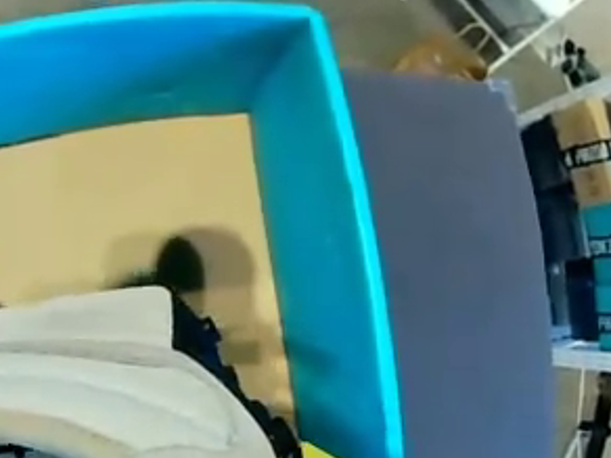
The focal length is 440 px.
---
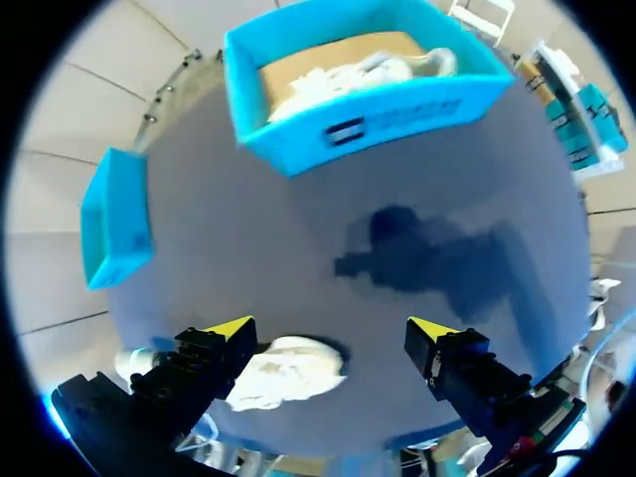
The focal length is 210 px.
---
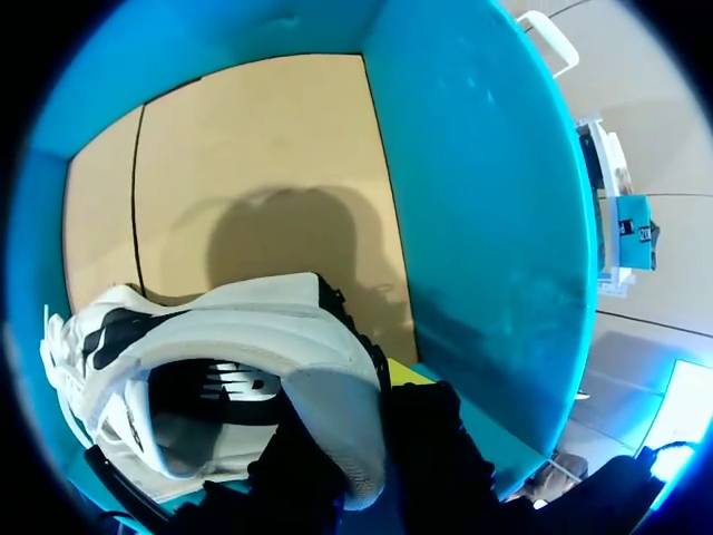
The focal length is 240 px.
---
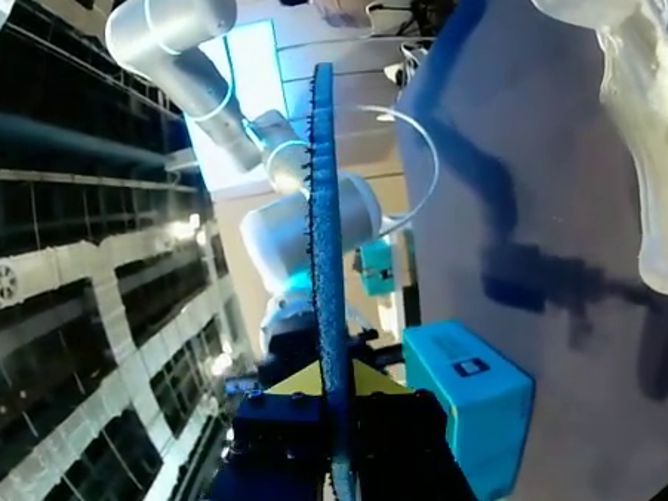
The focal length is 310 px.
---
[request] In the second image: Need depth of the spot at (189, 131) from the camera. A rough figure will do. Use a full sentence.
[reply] The distance between the lens and the spot at (189, 131) is 36 centimetres.
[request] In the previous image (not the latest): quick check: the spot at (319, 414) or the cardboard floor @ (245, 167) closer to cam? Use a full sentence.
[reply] Of the two, the spot at (319, 414) and the cardboard floor @ (245, 167), the one nearest the camera is the spot at (319, 414).
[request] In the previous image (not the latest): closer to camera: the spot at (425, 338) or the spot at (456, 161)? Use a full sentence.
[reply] Between the spot at (456, 161) and the spot at (425, 338), the nearer to the camera turns out to be the spot at (456, 161).
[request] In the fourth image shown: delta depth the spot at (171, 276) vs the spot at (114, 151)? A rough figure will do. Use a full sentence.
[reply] Relative to the spot at (114, 151), the spot at (171, 276) is further back by 135 centimetres.
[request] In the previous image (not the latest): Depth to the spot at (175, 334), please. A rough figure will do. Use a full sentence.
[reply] Seen from the camera, the spot at (175, 334) lies at a depth of 6 centimetres.
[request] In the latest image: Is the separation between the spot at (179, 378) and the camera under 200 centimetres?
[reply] No
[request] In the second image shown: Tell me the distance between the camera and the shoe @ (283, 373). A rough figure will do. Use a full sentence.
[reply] The distance between the lens and the shoe @ (283, 373) is 24 centimetres.
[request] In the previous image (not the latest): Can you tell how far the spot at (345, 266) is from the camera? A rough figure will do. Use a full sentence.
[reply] From the lens, the spot at (345, 266) is about 16 centimetres away.
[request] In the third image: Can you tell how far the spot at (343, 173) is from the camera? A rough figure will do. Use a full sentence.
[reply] From the lens, the spot at (343, 173) is about 16 centimetres away.
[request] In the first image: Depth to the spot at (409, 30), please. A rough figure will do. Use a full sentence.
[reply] Looking through the camera, the spot at (409, 30) is about 146 centimetres away.
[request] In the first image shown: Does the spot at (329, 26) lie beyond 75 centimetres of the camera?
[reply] Yes
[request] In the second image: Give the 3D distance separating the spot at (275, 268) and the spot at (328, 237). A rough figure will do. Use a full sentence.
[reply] The Euclidean distance from the spot at (275, 268) to the spot at (328, 237) measures 10 centimetres.
